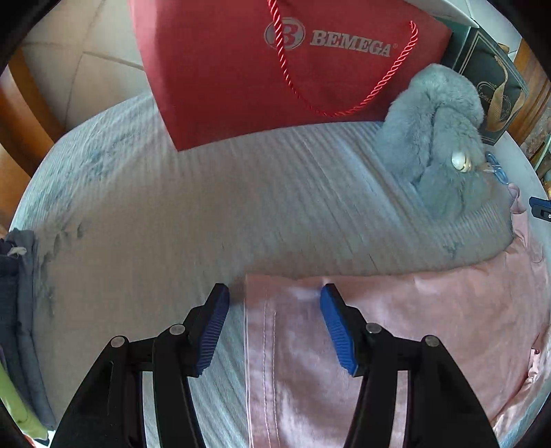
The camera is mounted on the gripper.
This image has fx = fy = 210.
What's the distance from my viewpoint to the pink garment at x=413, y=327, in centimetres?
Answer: That's 11.1 cm.
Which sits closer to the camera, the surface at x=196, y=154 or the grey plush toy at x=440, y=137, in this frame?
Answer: The grey plush toy at x=440, y=137, it seems.
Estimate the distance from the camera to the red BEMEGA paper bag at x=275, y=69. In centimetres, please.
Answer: Roughly 11.1 cm from the viewpoint.
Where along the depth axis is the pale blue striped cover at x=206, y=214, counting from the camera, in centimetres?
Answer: About 14.4 cm from the camera.
